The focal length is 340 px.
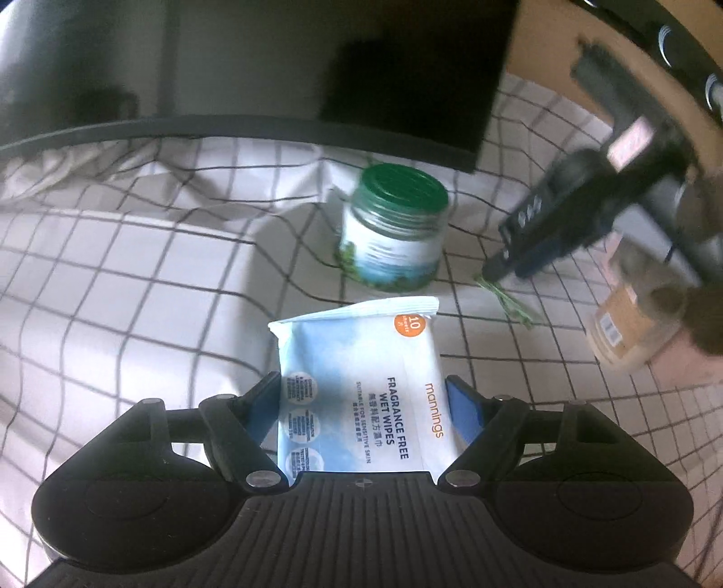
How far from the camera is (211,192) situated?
296mm

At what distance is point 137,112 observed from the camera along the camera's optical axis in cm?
20.5

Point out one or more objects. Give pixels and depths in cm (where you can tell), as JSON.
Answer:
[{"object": "brown cardboard box", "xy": [628, 335], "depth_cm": 22.0}, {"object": "small green string bow", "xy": [506, 301]}, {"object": "dark flat monitor", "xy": [362, 68], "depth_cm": 19.8}, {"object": "checked cloth", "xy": [136, 290], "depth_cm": 17.1}, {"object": "green lid", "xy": [405, 188], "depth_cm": 21.8}]

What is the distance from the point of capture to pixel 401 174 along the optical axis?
232mm

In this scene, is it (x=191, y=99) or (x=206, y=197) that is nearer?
(x=191, y=99)

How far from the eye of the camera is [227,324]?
172 millimetres

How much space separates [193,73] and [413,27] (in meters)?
0.166

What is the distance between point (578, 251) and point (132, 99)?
20.48 inches

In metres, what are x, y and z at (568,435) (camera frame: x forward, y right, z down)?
(0.067, 0.051, 0.034)

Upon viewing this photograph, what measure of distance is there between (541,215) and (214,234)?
0.652 feet

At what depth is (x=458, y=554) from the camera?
40 millimetres

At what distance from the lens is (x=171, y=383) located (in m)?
0.152

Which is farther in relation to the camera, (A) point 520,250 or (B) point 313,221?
(B) point 313,221

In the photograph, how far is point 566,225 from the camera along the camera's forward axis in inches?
6.68

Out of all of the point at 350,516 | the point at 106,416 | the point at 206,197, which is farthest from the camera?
the point at 206,197

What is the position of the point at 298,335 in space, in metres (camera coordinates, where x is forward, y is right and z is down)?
(0.152, -0.029, 0.017)

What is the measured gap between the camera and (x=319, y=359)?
0.147 meters

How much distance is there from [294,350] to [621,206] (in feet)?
0.622
